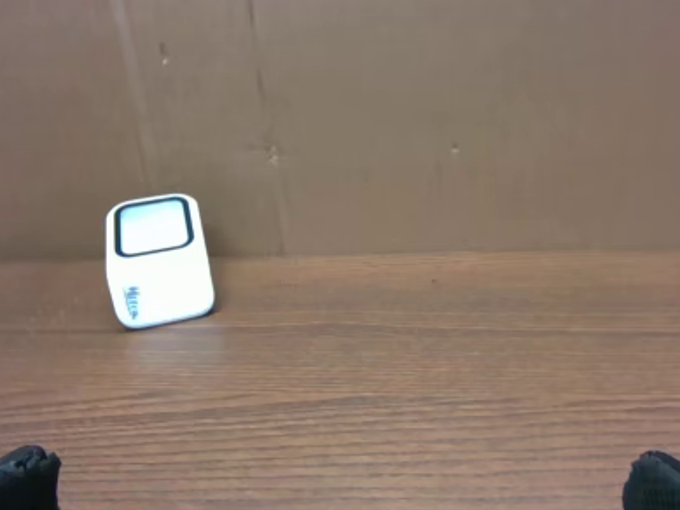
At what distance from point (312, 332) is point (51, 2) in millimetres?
433

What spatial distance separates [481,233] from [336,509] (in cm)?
37.0

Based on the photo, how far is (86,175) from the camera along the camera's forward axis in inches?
26.08

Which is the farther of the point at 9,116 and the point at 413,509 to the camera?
the point at 9,116

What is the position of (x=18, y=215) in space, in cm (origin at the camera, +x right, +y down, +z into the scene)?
(-39.2, -4.7, 70.3)

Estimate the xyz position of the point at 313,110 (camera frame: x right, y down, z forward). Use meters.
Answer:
(-0.026, -0.147, 0.587)

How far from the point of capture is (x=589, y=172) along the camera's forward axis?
0.563 metres

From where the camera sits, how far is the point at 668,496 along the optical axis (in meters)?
0.081

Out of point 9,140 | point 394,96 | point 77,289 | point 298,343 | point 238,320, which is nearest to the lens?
point 298,343

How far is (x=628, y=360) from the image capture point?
41.9cm

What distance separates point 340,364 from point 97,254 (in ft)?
1.320

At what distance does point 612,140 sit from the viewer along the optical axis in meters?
0.547

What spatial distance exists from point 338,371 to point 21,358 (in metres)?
0.284

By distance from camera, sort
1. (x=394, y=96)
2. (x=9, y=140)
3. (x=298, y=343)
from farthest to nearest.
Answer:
(x=9, y=140) → (x=394, y=96) → (x=298, y=343)

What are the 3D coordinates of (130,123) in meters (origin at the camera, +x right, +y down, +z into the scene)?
(-0.228, -0.143, 0.627)

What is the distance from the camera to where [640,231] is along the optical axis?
1.897ft

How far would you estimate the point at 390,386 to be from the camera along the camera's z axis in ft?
1.365

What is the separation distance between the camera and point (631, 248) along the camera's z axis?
1.928ft

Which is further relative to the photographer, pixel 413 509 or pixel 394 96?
pixel 394 96

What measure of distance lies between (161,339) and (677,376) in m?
0.417

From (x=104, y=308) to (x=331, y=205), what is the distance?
257mm

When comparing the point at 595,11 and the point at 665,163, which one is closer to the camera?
the point at 595,11

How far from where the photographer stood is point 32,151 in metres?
0.663
